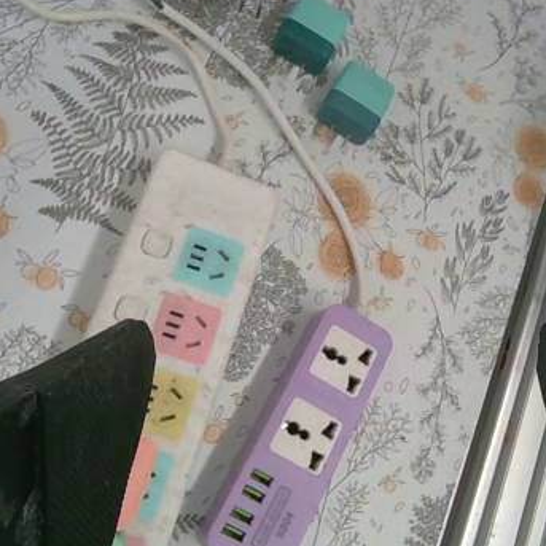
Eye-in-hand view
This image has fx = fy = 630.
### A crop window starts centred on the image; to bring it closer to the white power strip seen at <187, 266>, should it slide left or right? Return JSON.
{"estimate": "left"}

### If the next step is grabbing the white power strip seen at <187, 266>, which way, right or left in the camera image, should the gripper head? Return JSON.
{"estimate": "left"}

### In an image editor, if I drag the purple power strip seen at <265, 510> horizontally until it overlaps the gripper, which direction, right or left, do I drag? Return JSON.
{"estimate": "right"}

